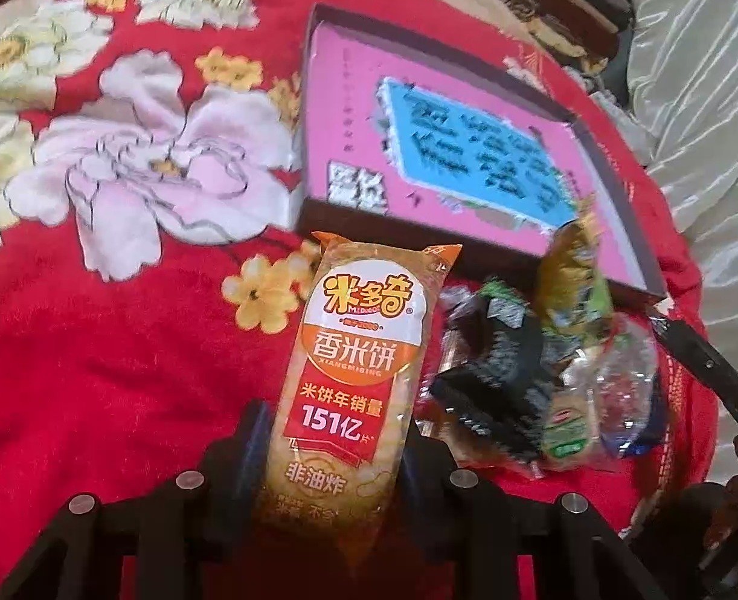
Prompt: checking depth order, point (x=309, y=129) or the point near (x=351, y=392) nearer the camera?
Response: The point near (x=351, y=392) sits closer.

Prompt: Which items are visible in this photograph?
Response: Snack packets, an open box, floral fabric, gripper jaws

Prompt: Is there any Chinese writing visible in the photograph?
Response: Yes, there is.

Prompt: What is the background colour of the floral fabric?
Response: The background of the floral fabric is red.

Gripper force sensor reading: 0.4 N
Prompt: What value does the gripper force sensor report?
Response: The gripper force sensor reports 0.4 N.

